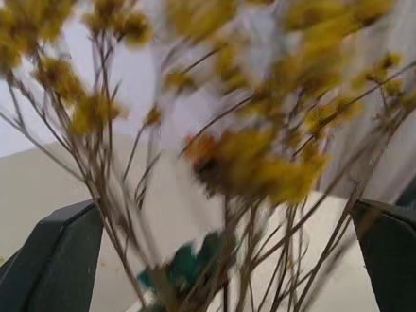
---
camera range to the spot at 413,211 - 9.1 centimetres.
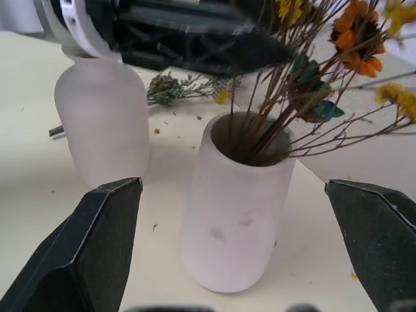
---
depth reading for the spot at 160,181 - 31.3 centimetres.
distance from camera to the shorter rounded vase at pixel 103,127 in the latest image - 24.1 centimetres.
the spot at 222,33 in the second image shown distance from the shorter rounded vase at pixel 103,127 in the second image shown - 15.2 centimetres.
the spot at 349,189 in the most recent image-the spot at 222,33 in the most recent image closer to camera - The spot at 349,189 in the most recent image.
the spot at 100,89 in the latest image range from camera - 22.7 centimetres.
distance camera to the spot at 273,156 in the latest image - 18.7 centimetres.
